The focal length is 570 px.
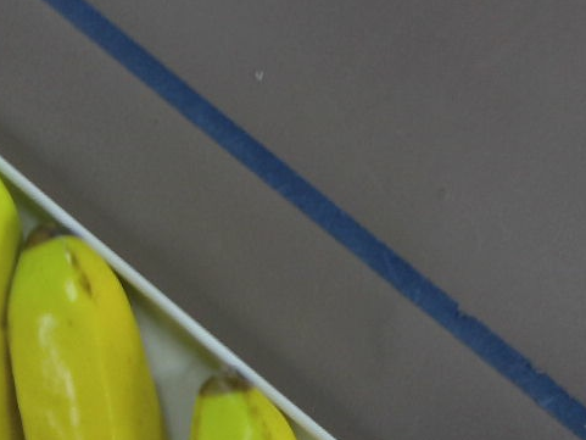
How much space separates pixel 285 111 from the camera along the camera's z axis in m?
0.204

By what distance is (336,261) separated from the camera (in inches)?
7.85

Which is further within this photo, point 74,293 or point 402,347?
point 402,347

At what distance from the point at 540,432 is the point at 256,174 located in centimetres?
13.1

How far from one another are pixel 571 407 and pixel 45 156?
20.2 centimetres

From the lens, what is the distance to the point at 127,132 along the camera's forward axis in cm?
20.0

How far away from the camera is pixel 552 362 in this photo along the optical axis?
0.201 metres

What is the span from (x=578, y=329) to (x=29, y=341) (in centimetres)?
18.0

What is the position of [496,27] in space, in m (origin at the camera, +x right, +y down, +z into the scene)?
(0.077, -0.073, 0.214)

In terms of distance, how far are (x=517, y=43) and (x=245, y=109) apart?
106mm

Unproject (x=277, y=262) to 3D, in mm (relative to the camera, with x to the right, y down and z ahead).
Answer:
(-6, 15, 198)

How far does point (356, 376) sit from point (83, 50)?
0.151 meters

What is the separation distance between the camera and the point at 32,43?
201 mm

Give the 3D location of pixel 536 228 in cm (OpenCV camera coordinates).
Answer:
(8.7, 0.3, 20.6)

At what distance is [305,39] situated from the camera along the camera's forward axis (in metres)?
0.208

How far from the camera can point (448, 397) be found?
19.7cm

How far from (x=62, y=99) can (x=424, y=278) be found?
14.3cm

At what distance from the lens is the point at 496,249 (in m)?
0.204

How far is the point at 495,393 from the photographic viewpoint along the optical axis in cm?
19.8

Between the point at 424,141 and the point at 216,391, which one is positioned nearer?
the point at 216,391
